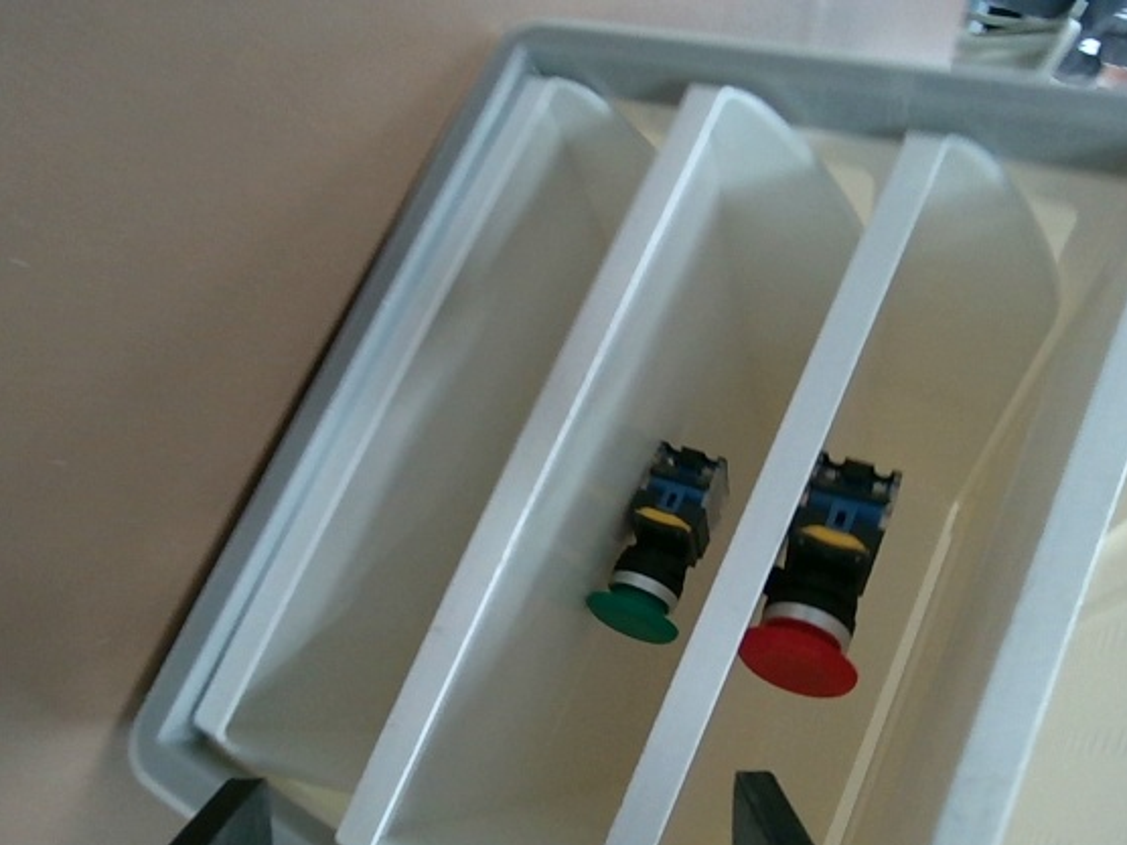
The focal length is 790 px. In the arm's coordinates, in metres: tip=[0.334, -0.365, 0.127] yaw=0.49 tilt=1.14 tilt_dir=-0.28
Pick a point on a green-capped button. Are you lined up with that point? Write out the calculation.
Green-capped button: at (639, 604)
Spot straight below the gripper: (100, 542)
Offset right in the picture ≈ 0.117 m
Offset up in the picture ≈ -0.083 m
Picture right, in the arm's axes = (cos(yaw), sin(yaw)) = (cos(0.49), sin(0.49)) = (0.882, 0.471)
Picture up, in the arm's axes = (-sin(yaw), cos(yaw)) = (-0.471, 0.882)
Move = offset right · picture right + offset up · picture up = 0.117 · (0.882, 0.471) + (-0.083) · (-0.471, 0.882) = (0.142, -0.018) m
Target = tip + move = (0.334, -0.365) + (0.142, -0.018) = (0.476, -0.383) m
Distance to move = √(0.142² + (-0.018)²) = 0.143 m
Lined up (within 0.02 m)? 0.143 ≥ 0.02, so no
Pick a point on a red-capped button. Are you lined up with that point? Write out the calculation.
Red-capped button: at (801, 655)
Spot straight below the gripper: (100, 542)
Offset right in the picture ≈ 0.099 m
Offset up in the picture ≈ -0.046 m
Picture right, in the arm's axes = (cos(yaw), sin(yaw)) = (cos(0.49), sin(0.49)) = (0.882, 0.471)
Picture up, in the arm's axes = (-sin(yaw), cos(yaw)) = (-0.471, 0.882)
Move = offset right · picture right + offset up · picture up = 0.099 · (0.882, 0.471) + (-0.046) · (-0.471, 0.882) = (0.109, 0.006) m
Target = tip + move = (0.334, -0.365) + (0.109, 0.006) = (0.443, -0.359) m
Distance to move = √(0.109² + 0.006²) = 0.109 m
Lined up (within 0.02 m)? 0.109 ≥ 0.02, so no
